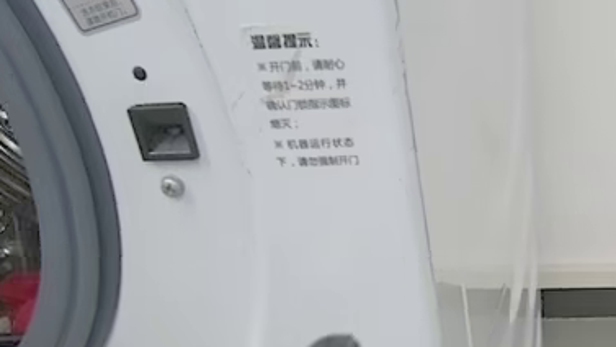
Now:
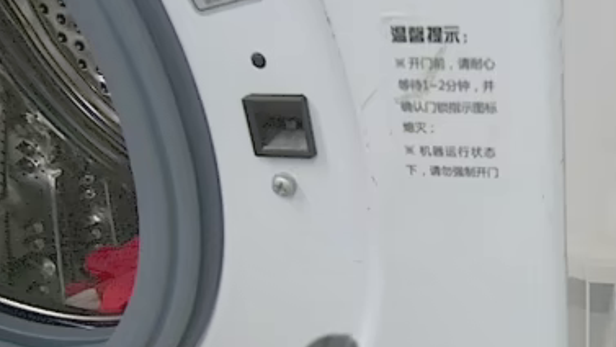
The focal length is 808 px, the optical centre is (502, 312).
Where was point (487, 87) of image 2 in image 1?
[340, 84]
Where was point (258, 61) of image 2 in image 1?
[139, 74]
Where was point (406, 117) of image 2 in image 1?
[272, 114]
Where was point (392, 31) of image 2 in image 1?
[253, 40]
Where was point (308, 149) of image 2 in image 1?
[190, 152]
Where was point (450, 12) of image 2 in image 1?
[301, 20]
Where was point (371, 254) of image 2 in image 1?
[254, 243]
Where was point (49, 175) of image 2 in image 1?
out of view
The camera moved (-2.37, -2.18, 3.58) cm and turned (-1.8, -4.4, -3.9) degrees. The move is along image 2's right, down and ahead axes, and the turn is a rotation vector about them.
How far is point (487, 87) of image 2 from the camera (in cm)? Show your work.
Match in image 1: (340, 84)
Lens distortion: small
Corrected for the turn = (340, 84) rotated by (1.8, 4.4, 3.9) degrees = (419, 51)
Shift in x = 419 − 487 = -68 px
Pixels from centre = 419 − 502 = -83 px
Depth = (focal length × move right − pixels from centre × move ahead) ÷ shift = (808 × (-2.37) − (-83) × 3.58) ÷ (-68) = (-1914.96 − (-297.14)) ÷ (-68) = -1617.82 ÷ (-68) = 23.8 cm
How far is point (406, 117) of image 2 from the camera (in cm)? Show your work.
Match in image 1: (272, 114)
Lens distortion: small
Corrected for the turn = (272, 114) rotated by (1.8, 4.4, 3.9) degrees = (351, 78)
Shift in x = 351 − 406 = -55 px
Pixels from centre = 351 − 502 = -151 px
Depth = (focal length × move right − pixels from centre × move ahead) ÷ shift = (808 × (-2.37) − (-151) × 3.58) ÷ (-55) = (-1914.96 − (-540.58)) ÷ (-55) = -1374.38 ÷ (-55) = 25.0 cm
